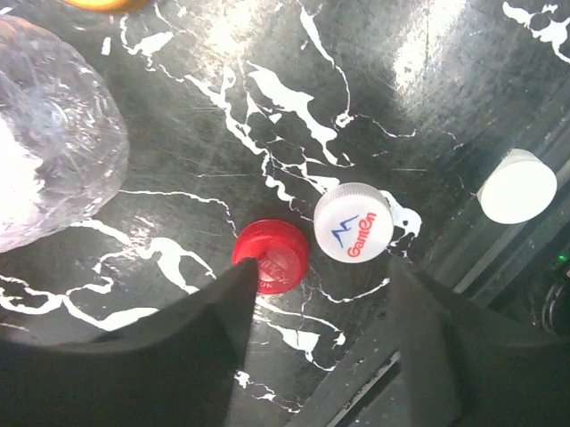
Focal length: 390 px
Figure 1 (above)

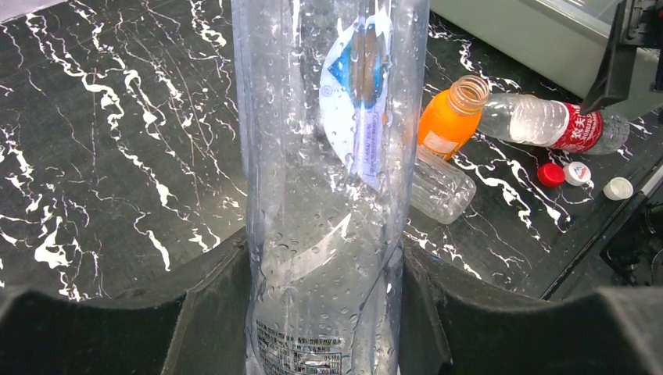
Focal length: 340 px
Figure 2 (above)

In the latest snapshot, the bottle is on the right.
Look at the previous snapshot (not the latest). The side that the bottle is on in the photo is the left.
